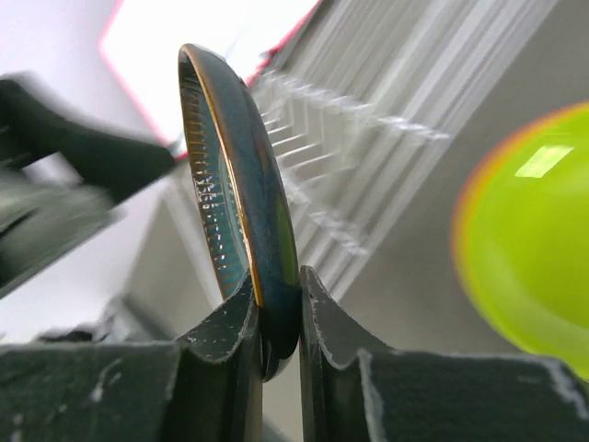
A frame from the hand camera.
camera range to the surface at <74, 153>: 225 millimeters.
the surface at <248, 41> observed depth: 576 millimeters.
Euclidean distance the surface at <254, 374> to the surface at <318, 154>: 368 millimeters.
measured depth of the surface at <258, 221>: 97 millimeters.
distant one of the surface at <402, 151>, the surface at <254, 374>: The surface at <402, 151>.
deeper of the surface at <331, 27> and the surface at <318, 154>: The surface at <331, 27>.
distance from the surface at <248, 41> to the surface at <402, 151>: 375 millimeters.
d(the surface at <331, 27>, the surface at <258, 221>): 488 millimeters.
